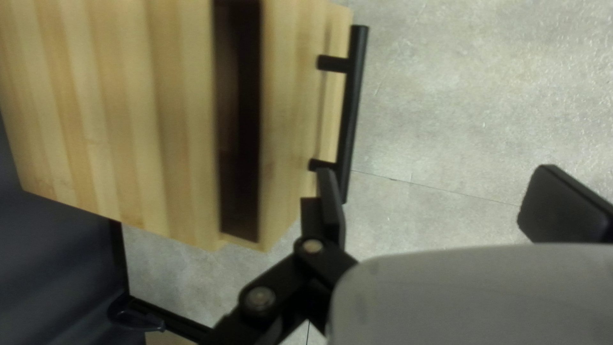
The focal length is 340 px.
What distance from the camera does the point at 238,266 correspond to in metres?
0.440

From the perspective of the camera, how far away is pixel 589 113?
256mm

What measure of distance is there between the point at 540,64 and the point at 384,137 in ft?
0.420

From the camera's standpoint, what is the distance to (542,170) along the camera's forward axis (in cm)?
13.7

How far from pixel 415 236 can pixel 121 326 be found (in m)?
0.451

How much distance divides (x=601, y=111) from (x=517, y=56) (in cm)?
7.2

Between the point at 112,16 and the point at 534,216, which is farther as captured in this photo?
the point at 112,16

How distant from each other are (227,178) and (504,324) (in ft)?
0.553

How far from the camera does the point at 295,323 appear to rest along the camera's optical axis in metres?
0.107

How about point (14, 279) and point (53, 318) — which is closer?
point (14, 279)

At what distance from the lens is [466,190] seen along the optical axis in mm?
308

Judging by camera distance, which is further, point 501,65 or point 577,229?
point 501,65

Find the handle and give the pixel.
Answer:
(354, 96)

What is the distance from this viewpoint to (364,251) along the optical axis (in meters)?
0.367

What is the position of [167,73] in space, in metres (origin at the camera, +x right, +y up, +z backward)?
(-0.075, 0.056, -0.190)

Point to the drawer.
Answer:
[284, 127]

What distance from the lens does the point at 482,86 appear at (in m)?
0.276

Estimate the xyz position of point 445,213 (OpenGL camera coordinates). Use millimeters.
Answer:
(133, -36, -322)

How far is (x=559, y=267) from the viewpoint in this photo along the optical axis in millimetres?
76
